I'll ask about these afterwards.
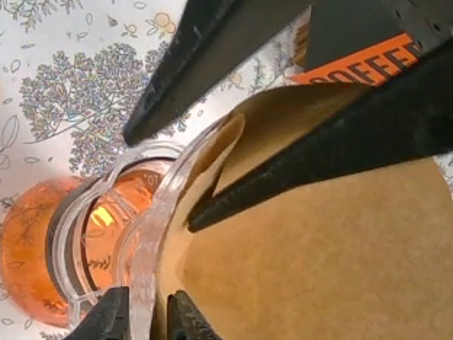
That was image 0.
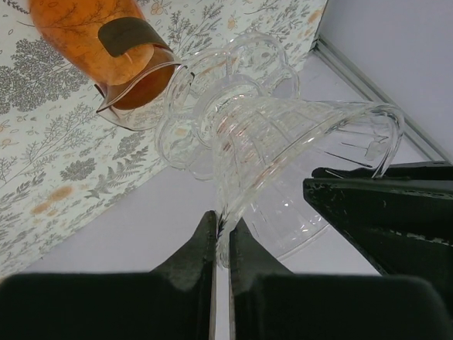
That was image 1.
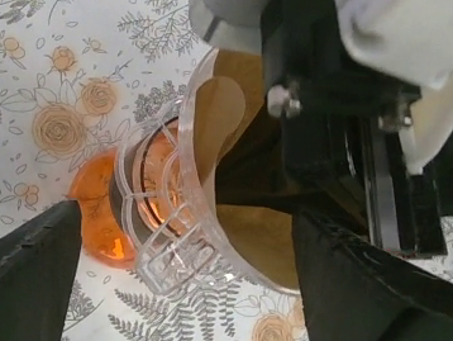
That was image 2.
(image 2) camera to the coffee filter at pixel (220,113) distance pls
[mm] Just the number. 148
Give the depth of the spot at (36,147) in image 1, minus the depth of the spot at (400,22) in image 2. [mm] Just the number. 328
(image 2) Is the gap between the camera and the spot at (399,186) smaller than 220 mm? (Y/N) Y.
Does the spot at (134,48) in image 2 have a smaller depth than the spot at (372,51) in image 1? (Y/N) Y.
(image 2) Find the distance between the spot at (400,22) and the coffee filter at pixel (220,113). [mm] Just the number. 94
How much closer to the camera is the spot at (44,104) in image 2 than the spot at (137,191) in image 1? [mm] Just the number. 342
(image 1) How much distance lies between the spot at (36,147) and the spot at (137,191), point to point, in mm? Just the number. 321
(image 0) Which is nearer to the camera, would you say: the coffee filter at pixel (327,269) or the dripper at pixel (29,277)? coffee filter
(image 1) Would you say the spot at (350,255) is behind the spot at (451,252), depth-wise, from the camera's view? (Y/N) Y.
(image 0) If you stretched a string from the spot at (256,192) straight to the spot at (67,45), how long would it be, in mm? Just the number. 254
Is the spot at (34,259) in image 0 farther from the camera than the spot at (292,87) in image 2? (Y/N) Y.
